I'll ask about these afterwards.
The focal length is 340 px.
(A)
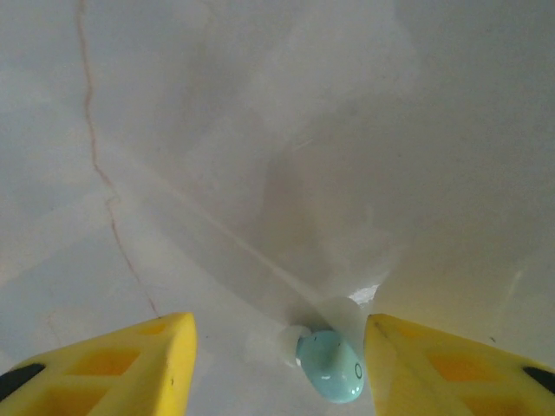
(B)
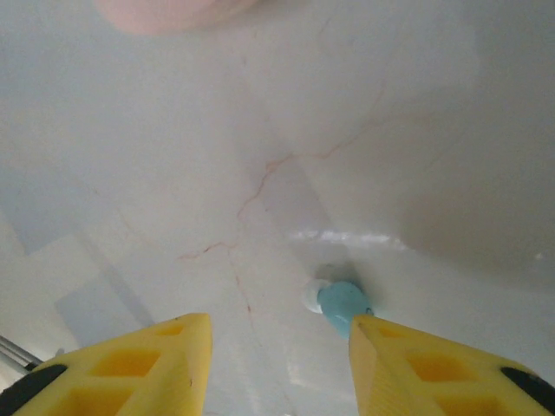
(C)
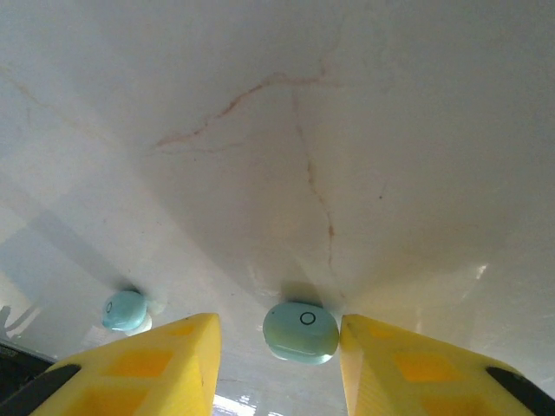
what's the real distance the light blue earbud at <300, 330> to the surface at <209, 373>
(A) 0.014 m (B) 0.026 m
(B)
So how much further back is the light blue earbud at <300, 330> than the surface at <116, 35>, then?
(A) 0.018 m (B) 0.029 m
(B)
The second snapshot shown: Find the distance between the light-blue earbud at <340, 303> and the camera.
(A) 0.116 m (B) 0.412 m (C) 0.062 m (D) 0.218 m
(A)
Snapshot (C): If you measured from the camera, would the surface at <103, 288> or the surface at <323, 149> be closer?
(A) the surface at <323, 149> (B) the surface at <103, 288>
(A)
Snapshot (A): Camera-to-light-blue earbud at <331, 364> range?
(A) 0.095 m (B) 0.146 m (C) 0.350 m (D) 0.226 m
(A)
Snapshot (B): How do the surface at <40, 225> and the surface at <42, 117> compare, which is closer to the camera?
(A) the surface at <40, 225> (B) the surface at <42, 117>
(B)
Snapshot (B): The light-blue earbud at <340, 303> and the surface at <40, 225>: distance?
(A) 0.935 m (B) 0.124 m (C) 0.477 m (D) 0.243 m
(D)
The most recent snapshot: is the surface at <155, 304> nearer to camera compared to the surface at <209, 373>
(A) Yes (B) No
(B)
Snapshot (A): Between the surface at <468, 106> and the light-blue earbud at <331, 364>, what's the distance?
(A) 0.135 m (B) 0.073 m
(B)
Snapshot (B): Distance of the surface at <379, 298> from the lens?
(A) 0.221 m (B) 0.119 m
(B)
